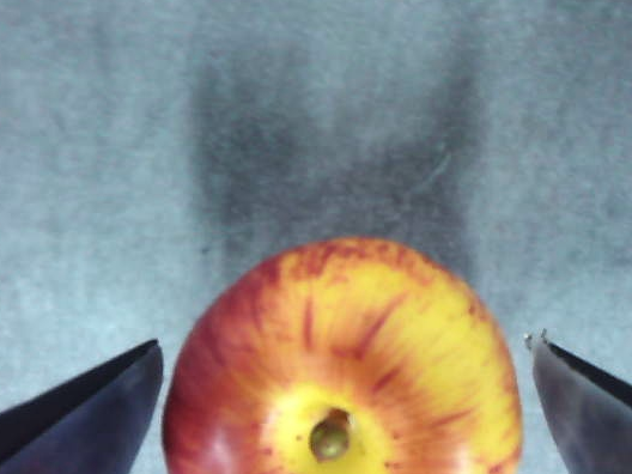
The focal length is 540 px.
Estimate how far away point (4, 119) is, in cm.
14.6
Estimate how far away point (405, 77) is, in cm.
13.9
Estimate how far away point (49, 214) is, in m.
0.152
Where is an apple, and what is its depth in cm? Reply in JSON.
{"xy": [344, 383], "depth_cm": 9.6}
